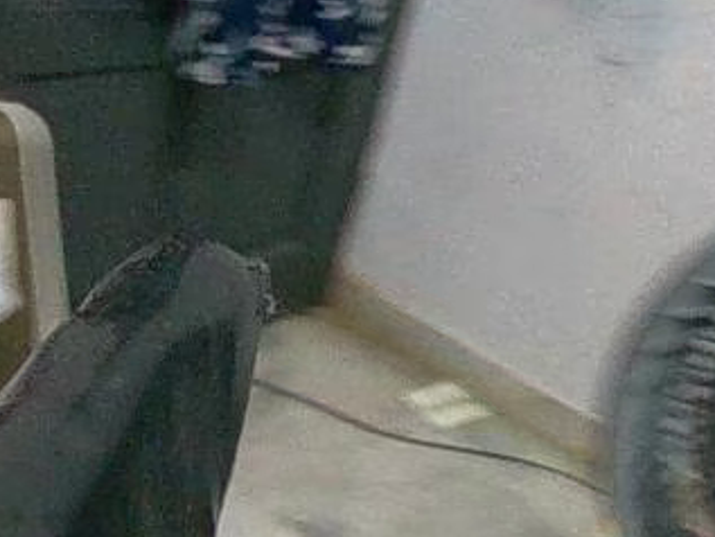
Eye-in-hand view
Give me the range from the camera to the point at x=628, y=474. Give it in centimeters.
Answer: 43.7
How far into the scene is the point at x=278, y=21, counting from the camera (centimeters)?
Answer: 106.4
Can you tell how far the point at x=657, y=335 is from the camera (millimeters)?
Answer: 418
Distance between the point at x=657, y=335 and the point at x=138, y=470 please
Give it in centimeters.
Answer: 38.2
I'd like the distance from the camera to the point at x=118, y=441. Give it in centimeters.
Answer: 6.6
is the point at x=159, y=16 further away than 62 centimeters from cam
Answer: Yes
